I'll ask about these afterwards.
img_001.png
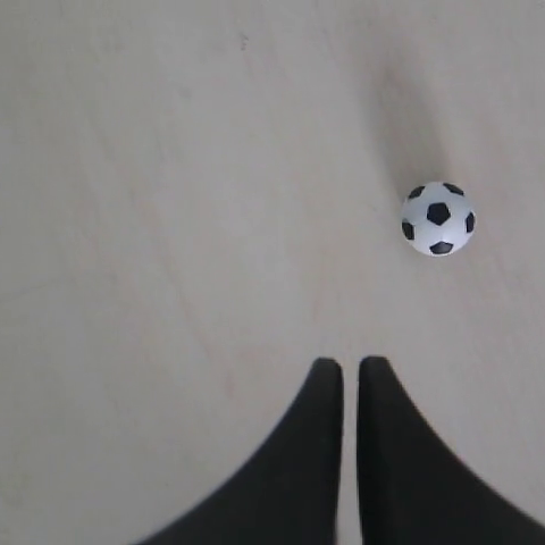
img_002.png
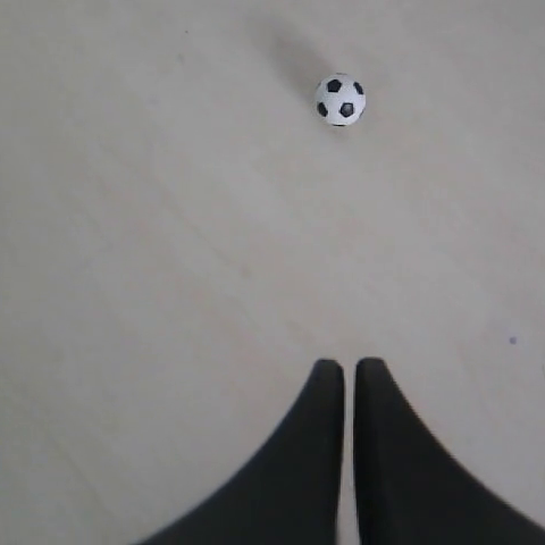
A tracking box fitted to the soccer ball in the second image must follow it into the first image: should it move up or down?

Down.

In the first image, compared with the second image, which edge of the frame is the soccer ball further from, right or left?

Left.

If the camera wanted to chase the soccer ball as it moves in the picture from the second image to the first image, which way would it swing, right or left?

Right.

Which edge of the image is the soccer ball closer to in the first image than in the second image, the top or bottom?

Bottom.

